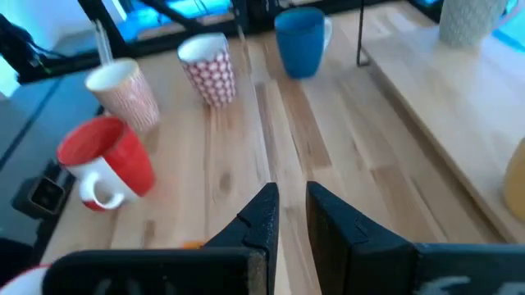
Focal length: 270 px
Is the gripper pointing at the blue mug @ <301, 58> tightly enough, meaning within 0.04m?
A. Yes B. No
B.
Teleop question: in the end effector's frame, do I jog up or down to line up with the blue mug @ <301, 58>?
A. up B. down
A.
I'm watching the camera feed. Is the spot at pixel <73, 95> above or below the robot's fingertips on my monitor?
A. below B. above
B.
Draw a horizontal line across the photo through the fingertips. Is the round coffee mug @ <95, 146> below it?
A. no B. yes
A.
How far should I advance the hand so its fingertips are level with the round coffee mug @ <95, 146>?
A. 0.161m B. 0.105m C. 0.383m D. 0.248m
D.
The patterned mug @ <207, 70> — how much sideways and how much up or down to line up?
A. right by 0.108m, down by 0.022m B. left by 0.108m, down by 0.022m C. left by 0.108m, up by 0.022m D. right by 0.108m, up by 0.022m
C.
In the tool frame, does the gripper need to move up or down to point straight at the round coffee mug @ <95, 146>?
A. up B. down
B.
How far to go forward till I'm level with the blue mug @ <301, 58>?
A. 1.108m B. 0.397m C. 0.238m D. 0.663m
B.
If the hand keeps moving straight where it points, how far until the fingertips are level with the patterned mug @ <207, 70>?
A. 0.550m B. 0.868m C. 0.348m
C.
